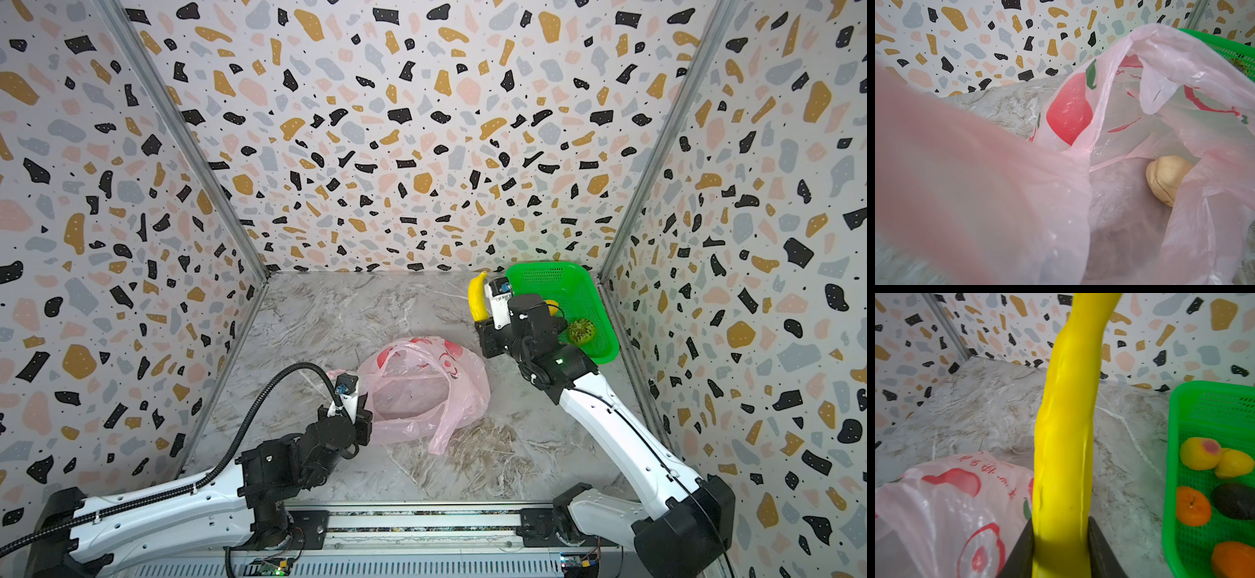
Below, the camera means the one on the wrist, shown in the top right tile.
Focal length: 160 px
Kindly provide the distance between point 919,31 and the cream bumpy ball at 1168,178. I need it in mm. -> Approx. 663mm.
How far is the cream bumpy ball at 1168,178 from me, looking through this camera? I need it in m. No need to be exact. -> Approx. 0.25m.
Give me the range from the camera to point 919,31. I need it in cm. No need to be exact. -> Approx. 41cm.
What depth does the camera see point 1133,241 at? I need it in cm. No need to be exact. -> Approx. 25cm.
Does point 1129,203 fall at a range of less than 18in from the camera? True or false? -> True.
